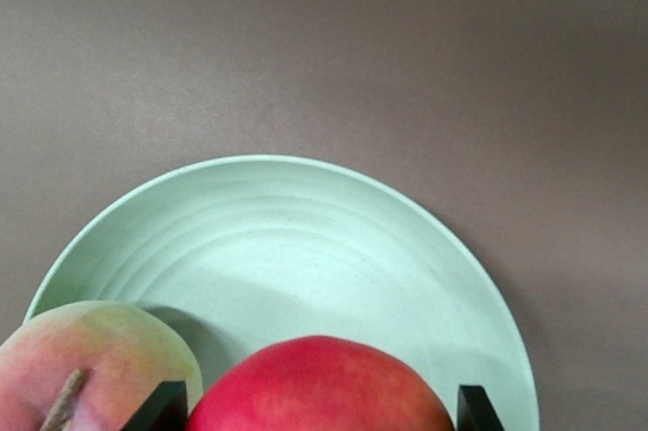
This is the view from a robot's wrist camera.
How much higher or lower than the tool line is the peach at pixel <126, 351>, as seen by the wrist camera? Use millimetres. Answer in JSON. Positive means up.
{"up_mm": 5}
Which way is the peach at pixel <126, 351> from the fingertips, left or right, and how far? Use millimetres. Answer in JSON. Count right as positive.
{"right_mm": -76}
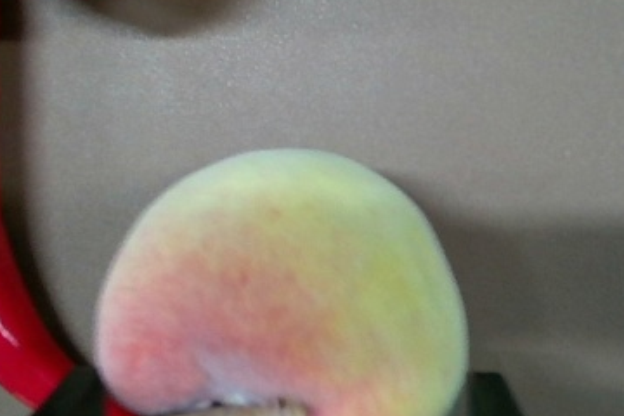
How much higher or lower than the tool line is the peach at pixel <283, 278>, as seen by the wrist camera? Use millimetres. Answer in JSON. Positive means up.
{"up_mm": 42}
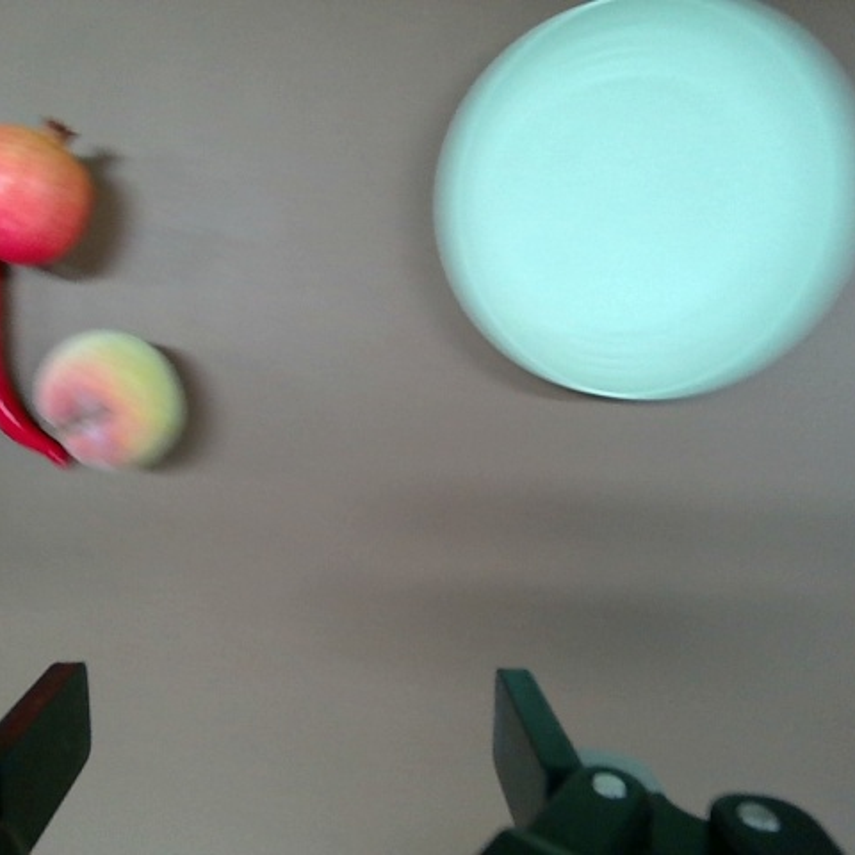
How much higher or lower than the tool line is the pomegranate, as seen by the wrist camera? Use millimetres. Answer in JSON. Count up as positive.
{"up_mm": 167}
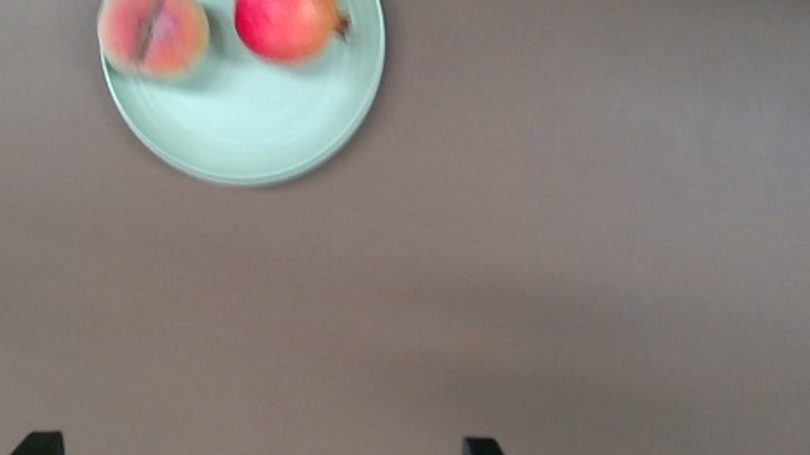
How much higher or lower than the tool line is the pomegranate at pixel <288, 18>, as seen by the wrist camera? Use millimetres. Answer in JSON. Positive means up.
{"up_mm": 154}
